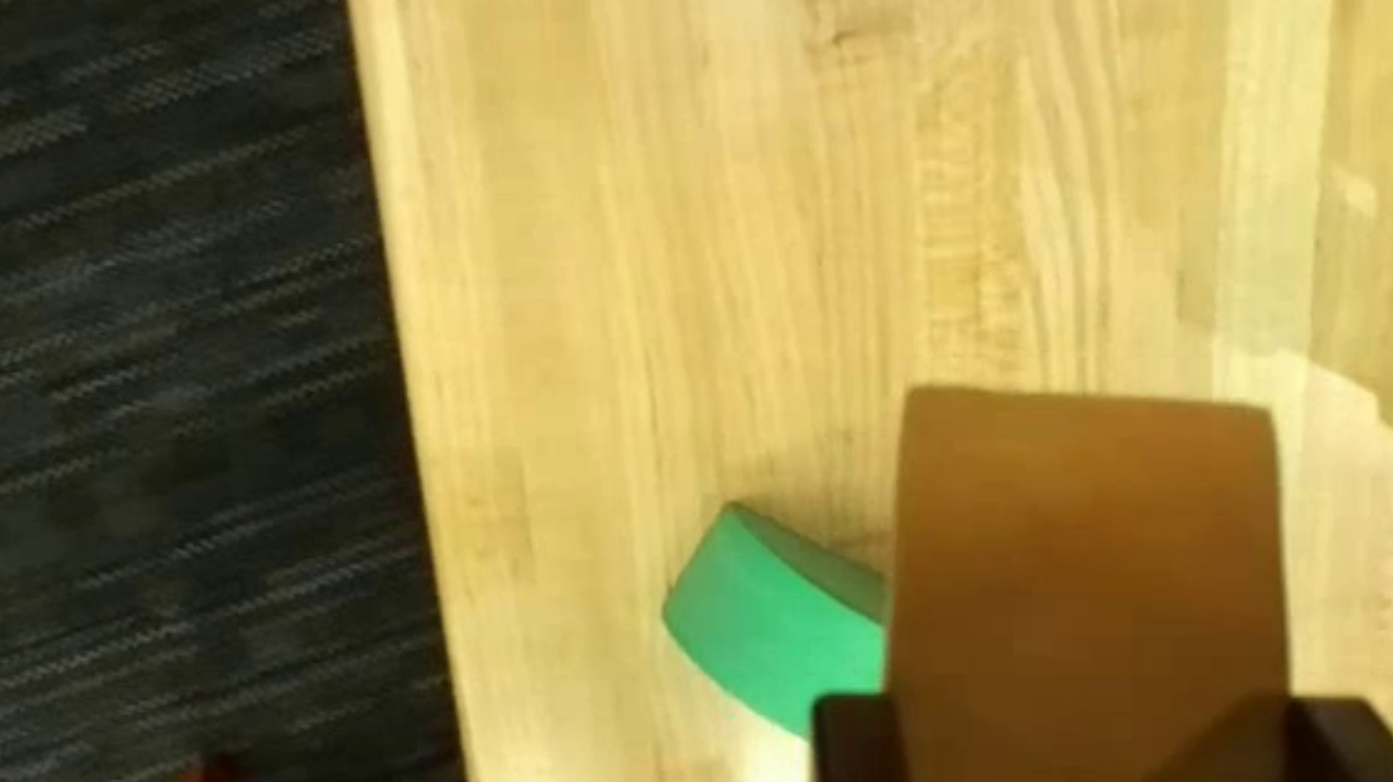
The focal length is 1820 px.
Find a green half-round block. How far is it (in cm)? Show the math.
Pixel: (775, 621)
Edges: (736, 701), (827, 550)
Apparent size = √((827 − 736)² + (701 − 550)²) = 176 px
Actual size ≈ 4.5 cm
Depth = focal length × actual size ÷ apparent size = 1820 × 4.5 ÷ 176 = 46.5 cm
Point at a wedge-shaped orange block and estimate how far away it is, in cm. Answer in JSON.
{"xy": [1096, 594], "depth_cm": 17.5}
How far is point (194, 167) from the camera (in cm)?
133.7
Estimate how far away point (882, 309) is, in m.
0.46
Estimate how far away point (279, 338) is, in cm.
139.6
